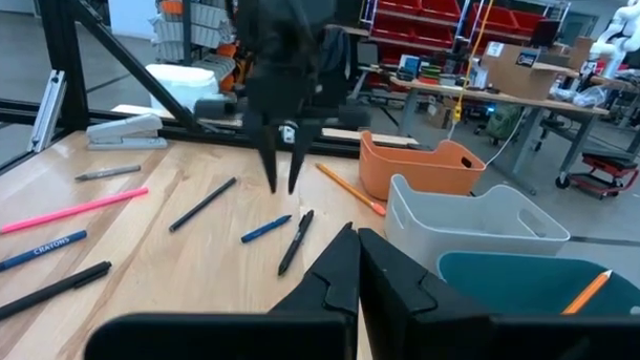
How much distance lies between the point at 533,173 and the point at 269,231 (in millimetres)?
3521

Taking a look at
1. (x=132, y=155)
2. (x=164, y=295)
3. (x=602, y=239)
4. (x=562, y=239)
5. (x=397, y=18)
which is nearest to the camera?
(x=164, y=295)

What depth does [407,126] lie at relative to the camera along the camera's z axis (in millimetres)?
2807

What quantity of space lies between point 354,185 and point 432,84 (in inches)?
79.10

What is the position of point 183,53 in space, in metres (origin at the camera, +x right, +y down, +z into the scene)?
(-0.975, -0.904, 2.425)

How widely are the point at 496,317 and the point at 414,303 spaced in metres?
0.03

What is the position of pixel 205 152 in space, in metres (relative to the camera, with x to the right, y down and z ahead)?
(-0.214, -0.051, 0.636)

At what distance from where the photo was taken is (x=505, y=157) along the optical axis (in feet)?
11.13

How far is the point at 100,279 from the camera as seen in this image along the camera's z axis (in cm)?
33.5

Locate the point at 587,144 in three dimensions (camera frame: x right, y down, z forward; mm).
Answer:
(2573, -344, 3225)

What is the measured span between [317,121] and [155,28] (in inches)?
98.85

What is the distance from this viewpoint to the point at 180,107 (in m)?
0.65

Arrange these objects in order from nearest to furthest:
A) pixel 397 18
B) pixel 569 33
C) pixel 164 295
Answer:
pixel 164 295 < pixel 397 18 < pixel 569 33

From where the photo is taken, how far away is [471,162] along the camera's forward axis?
0.61 meters

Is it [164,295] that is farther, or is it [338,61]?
[338,61]

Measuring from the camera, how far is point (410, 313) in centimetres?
5.8

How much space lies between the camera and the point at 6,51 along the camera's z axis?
3.75 metres

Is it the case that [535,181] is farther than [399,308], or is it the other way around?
[535,181]

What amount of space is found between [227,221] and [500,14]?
13.328ft

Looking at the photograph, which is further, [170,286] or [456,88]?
[456,88]

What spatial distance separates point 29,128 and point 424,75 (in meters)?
2.33

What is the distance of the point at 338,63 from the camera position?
3.38 m

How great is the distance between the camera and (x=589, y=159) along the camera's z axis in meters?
3.10
